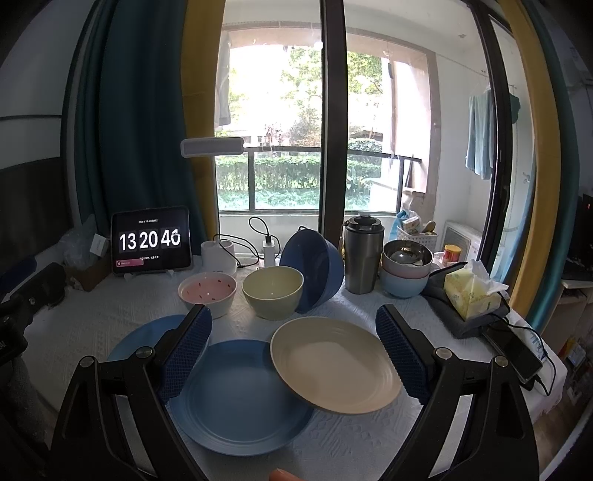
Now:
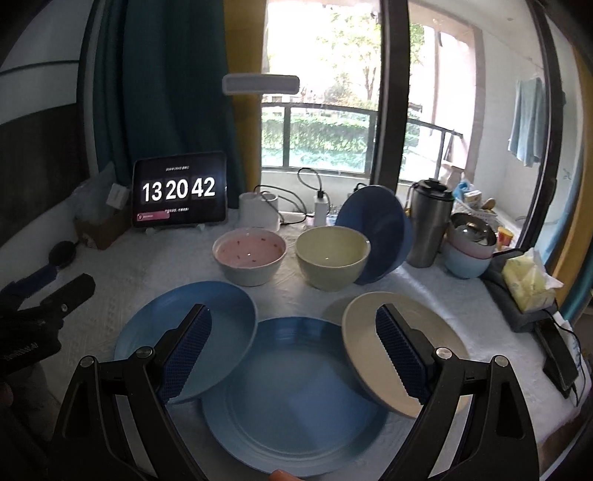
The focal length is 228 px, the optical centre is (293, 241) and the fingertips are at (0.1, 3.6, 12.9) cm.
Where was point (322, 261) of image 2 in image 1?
[265, 296]
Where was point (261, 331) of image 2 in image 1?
[212, 352]
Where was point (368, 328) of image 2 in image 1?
[299, 345]
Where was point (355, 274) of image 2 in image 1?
[292, 304]
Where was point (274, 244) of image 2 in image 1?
[227, 284]
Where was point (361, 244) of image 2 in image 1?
[297, 279]
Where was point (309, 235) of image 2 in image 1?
[254, 275]
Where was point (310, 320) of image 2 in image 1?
[252, 342]
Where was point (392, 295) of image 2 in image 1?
[323, 318]
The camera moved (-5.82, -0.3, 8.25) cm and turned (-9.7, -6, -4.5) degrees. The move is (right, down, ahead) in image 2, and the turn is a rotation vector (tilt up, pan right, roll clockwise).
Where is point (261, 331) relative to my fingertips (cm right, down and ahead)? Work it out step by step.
Same point in image 1: (212, 352)
Lens distortion: too large to triangulate
Depth by eye ≈ 26.6 cm
Right of the camera ≈ -4.0 cm
Down from the camera ≈ 11.2 cm
Offset = (right, down, depth) - fingertips = (-4.0, 11.2, 26.6) - (0.1, 3.6, 12.9) = (-4.1, 7.6, 13.7) cm
Between the fingers? no
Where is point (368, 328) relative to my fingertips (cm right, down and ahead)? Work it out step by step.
Same point in image 1: (299, 345)
Lens distortion: too large to triangulate
Depth by eye ≈ 26.1 cm
Right of the camera ≈ 9.4 cm
Down from the camera ≈ 10.9 cm
Offset = (right, down, depth) - fingertips = (9.4, 10.9, 26.1) - (0.1, 3.6, 12.9) = (9.3, 7.3, 13.2) cm
Between the fingers? no
